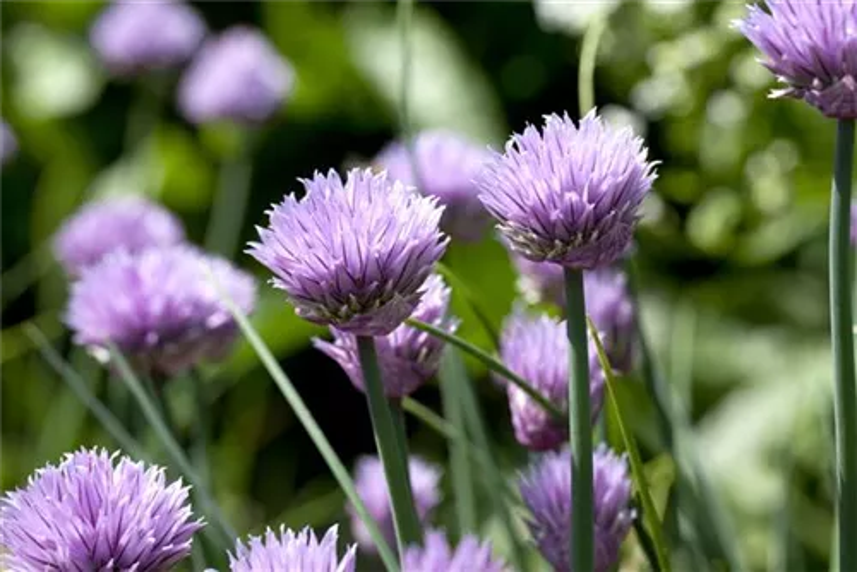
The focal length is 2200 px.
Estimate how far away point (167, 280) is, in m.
0.495
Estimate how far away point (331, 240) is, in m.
0.351
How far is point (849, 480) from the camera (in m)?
0.364
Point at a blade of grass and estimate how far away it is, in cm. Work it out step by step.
Position in the image: (173, 447)
Edges: (110, 346), (232, 543)
Size in pixels = sqrt((232 - 110)^2 + (543 - 346)^2) = 232 px
Actual size: about 4.5 cm
Depth = focal length * actual size / size in pixels = 2200 * 4.5 / 232 = 42.7 cm
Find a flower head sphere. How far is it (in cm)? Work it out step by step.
Position in the image: (353, 250)
Edges: (251, 252), (444, 249)
Size in pixels = sqrt((444 - 251)^2 + (252 - 249)^2) = 193 px
Actual size: about 3.1 cm
Depth = focal length * actual size / size in pixels = 2200 * 3.1 / 193 = 35.3 cm
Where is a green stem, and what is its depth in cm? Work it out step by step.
Position in the image: (389, 447)
Edges: (364, 336), (412, 543)
Size in pixels = sqrt((412 - 364)^2 + (543 - 336)^2) = 212 px
Actual size: about 3.5 cm
Depth = focal length * actual size / size in pixels = 2200 * 3.5 / 212 = 36.3 cm
